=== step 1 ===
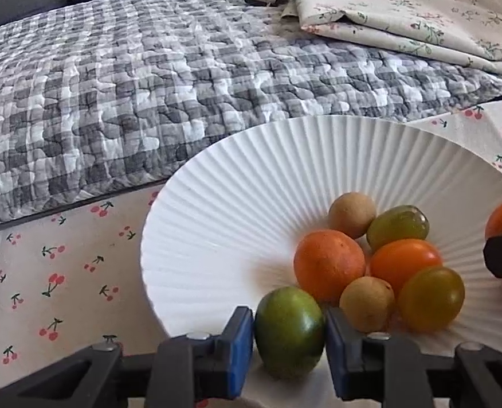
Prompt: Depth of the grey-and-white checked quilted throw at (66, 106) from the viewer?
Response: Somewhere near 321 mm.

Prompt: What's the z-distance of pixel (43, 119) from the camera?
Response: Maybe 315 mm.

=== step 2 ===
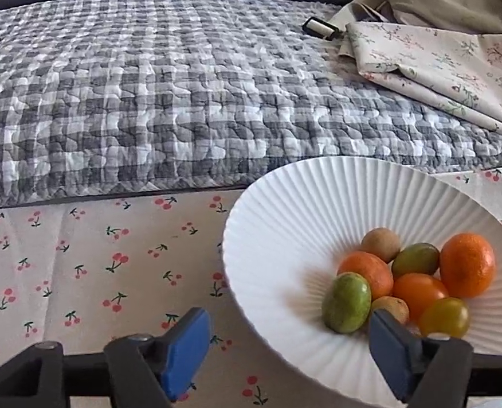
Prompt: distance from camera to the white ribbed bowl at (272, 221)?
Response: About 289 mm.

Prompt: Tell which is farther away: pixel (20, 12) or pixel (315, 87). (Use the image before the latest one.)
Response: It's pixel (20, 12).

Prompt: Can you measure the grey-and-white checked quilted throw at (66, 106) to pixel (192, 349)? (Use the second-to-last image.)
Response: I'd say 286 mm.

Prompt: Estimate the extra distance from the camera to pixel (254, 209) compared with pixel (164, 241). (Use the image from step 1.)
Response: I'd say 41 mm.

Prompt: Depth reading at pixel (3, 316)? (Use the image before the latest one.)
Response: 237 mm from the camera.

